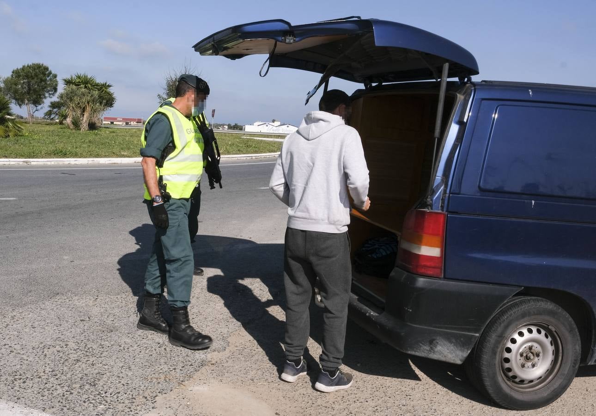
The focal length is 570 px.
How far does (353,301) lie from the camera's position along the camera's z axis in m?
3.82

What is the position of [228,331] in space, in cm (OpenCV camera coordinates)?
(-54, 96, 440)

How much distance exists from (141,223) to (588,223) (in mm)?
6260

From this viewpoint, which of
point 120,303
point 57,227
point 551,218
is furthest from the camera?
point 57,227

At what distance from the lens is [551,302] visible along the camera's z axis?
343 cm

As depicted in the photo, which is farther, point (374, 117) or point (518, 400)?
point (374, 117)

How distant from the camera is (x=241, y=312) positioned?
482 cm

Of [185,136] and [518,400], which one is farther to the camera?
[185,136]

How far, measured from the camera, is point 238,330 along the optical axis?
14.5 feet

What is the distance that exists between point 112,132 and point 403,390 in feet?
93.1

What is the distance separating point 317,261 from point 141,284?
2582 millimetres

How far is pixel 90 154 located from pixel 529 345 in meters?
17.3

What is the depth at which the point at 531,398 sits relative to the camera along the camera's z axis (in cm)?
346

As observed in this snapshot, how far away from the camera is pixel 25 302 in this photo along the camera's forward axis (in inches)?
188

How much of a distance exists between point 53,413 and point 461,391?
2472 millimetres

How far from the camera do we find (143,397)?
334cm

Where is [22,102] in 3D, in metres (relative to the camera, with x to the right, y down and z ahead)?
(-29.44, -11.23, 60.38)

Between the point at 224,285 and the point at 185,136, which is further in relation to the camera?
the point at 224,285

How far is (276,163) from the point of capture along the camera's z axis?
12.2 feet

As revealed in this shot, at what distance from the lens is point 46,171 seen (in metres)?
14.1

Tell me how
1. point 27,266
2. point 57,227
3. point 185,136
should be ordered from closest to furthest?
point 185,136 → point 27,266 → point 57,227

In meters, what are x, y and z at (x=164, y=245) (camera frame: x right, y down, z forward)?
(-0.95, 0.27, 4.02)

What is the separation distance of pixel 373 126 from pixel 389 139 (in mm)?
280
